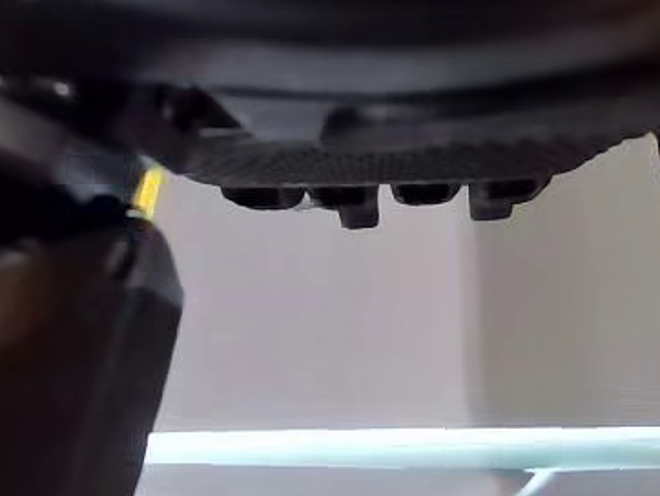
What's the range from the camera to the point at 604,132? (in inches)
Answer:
2.5 in.
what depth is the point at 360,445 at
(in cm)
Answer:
66.2 cm.
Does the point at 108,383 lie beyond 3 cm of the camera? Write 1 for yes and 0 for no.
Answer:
1
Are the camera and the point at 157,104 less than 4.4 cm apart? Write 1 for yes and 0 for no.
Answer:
0
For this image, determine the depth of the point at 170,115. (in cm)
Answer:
6.8 cm.
